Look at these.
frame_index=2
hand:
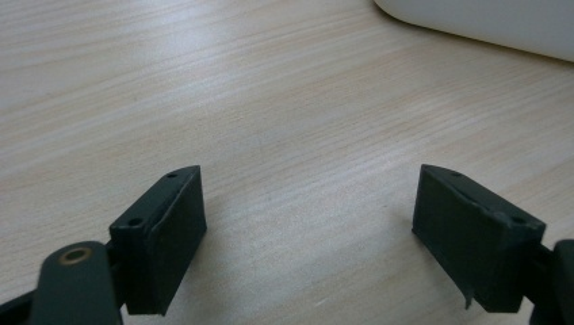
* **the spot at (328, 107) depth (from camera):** 5.3 inches.
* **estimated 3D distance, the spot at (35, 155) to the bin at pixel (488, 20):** 9.0 inches.
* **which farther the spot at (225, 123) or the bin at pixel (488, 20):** The bin at pixel (488, 20).
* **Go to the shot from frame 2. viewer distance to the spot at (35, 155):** 4.7 inches.
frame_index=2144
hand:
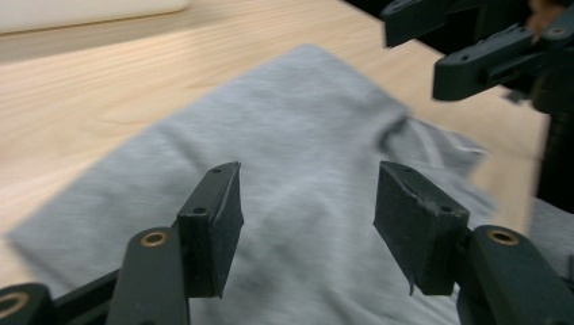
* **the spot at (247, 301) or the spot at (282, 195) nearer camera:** The spot at (247, 301).
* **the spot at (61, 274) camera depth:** 5.0 inches.
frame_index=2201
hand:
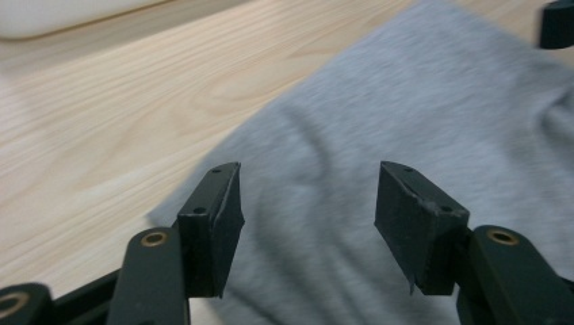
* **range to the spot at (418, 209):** 2.8 inches.
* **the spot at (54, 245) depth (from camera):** 5.1 inches.
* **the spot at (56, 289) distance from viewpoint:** 4.7 inches.
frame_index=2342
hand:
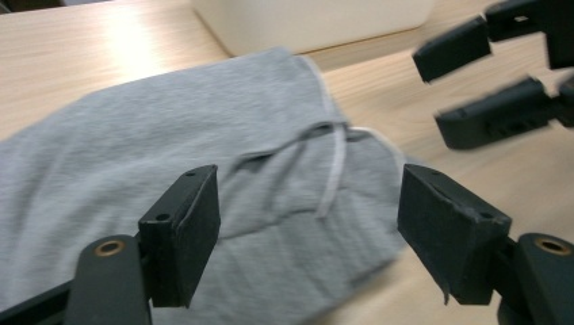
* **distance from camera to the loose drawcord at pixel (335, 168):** 6.3 inches.
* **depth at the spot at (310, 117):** 7.0 inches.
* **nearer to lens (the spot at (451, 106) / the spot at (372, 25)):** The spot at (451, 106).
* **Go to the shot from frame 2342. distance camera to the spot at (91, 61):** 10.9 inches.
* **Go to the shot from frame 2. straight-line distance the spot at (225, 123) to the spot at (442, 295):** 4.1 inches.
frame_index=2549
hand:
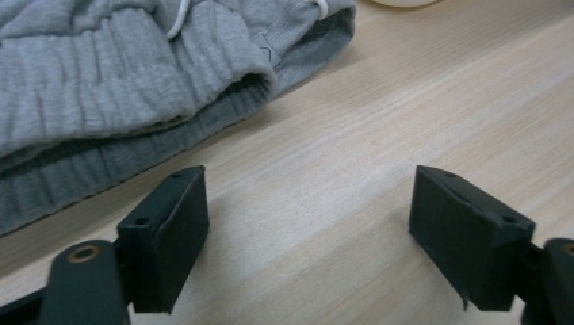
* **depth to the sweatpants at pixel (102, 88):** 3.7 inches.
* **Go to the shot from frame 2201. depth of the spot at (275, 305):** 4.6 inches.
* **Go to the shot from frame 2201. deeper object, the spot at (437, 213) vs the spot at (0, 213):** The spot at (0, 213).
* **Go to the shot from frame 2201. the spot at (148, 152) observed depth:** 6.3 inches.
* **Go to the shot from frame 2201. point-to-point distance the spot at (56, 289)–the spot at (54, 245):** 0.8 inches.
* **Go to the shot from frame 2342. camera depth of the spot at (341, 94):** 10.4 inches.
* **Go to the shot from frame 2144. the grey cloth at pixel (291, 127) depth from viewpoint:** 7.5 inches.
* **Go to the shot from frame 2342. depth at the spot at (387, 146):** 7.6 inches.
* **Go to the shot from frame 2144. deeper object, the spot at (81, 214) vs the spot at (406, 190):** The spot at (81, 214).
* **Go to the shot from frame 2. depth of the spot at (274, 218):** 4.2 inches.
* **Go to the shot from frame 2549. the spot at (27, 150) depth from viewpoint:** 3.5 inches.
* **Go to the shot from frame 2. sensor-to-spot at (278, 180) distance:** 4.5 inches.
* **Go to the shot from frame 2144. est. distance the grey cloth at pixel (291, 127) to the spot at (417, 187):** 4.7 inches.
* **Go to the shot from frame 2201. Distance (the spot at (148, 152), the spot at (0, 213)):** 2.7 inches.
